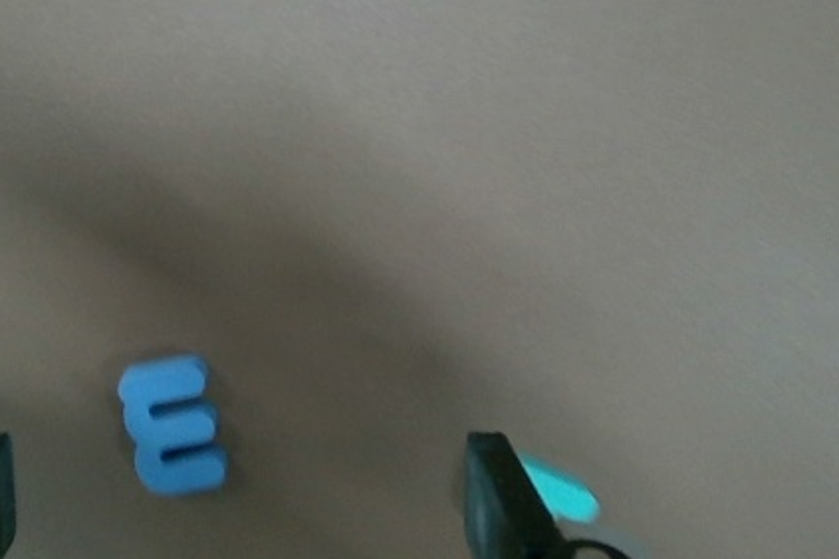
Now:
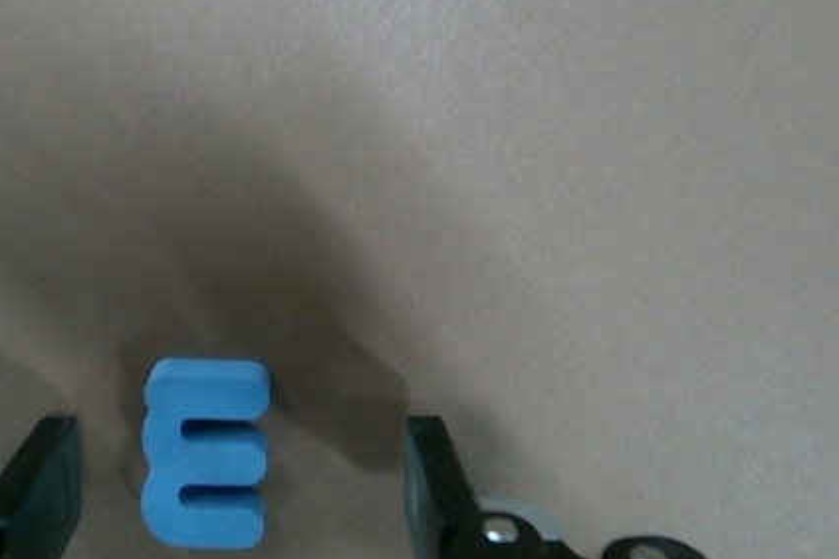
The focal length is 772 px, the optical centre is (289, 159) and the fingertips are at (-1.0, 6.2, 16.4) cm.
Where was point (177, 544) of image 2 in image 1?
[165, 491]
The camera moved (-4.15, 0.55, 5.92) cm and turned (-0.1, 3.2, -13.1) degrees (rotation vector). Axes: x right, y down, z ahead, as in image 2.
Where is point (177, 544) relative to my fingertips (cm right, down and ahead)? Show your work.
Match in image 1: (165, 491)
Lens distortion: small
Without the rotation = (165, 491) rotated by (0.1, -3.2, 13.1) degrees = (48, 452)
Disparity in x = 48 - 177 = -129 px
Pixels from centre = 48 - 289 = -241 px
Depth = (focal length * move right - pixels from centre * move ahead) / disparity = (772 * (-4.15) - (-241) * 5.92) / (-129) = (-3203.8 - (-1426.72)) / (-129) = -1777.08 / (-129) = 13.8 cm
Right of the camera = (x - centre x) * depth / focal length = (177 - 289) * 13.8 / 772 = -2.0 cm
Down from the camera = (y - centre y) * depth / focal length = (544 - 159) * 13.8 / 772 = 6.9 cm
Offset = (right, down, depth) - fingertips = (-2.0, 6.9, 13.8) - (-1.0, 6.2, 16.4) = (-1.0, 0.7, -2.6) cm
If I closed now, would that point be between the fingertips? maybe
